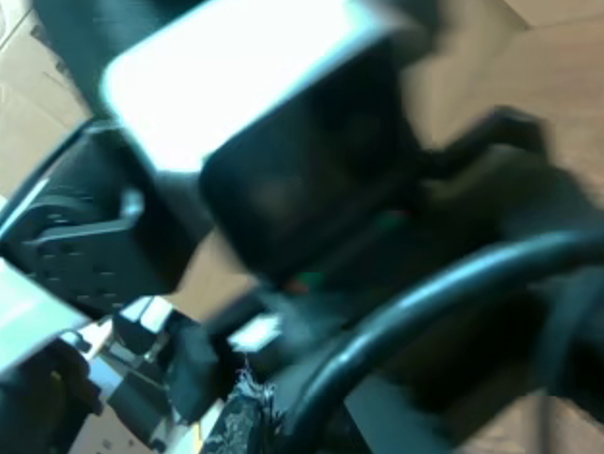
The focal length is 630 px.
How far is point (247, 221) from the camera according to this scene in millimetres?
124

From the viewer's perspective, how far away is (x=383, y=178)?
0.134 metres

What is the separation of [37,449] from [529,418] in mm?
420

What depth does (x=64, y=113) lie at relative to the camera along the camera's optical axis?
0.986m

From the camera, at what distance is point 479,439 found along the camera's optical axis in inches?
24.59

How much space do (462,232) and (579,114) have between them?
29.30 inches

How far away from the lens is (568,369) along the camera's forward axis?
144 mm

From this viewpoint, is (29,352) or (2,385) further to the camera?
(2,385)

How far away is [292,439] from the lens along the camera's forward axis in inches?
3.07

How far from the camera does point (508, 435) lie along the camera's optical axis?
23.50 inches

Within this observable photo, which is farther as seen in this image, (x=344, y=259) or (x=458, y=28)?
(x=458, y=28)

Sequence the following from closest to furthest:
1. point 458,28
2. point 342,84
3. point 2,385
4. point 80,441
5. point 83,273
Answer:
point 342,84 < point 83,273 < point 2,385 < point 80,441 < point 458,28

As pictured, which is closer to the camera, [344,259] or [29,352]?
[344,259]

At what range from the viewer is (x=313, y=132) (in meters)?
0.115

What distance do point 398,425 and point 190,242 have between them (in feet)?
0.465

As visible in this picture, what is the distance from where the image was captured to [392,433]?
0.381 ft

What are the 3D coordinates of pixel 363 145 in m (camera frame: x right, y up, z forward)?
(0.012, 0.016, 0.124)

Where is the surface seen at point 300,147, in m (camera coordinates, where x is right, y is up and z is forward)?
(0.000, 0.015, 0.116)

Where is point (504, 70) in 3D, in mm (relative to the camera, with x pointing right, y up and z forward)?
(347, 268, 1055)

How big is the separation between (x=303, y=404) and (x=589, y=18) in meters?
0.994

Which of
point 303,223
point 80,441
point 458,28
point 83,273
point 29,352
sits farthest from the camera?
point 458,28

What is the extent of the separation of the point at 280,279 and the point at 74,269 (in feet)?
0.444

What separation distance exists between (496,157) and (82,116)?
3.100ft
